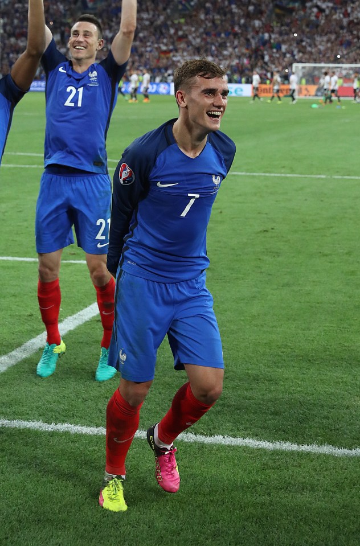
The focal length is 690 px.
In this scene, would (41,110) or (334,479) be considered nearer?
(334,479)

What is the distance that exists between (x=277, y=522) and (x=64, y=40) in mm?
58492

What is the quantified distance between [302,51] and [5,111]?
50756 mm

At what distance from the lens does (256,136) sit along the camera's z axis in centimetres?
1969

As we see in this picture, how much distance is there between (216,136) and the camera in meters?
3.36

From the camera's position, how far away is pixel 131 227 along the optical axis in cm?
332

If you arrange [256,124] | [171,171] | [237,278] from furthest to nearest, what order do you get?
[256,124], [237,278], [171,171]

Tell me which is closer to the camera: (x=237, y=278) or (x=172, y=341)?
(x=172, y=341)

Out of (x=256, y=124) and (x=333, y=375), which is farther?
(x=256, y=124)

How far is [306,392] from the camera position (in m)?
4.50

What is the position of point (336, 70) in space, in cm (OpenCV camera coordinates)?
(981, -1272, 4331)

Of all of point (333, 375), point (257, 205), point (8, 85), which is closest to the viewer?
point (8, 85)

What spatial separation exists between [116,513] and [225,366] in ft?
6.15

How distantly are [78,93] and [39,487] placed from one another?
2.68 metres

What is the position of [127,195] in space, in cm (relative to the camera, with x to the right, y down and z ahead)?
(-24, -36, 316)

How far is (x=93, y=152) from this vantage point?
4.83 m

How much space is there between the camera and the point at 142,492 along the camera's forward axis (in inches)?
134

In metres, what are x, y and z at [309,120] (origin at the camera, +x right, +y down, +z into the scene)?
(4.85, -5.69, 25.84)

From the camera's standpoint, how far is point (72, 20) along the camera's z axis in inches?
2270

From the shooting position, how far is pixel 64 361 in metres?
5.05

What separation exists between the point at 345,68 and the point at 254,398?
140 feet

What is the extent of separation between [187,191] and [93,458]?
155 cm

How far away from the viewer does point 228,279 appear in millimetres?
7102
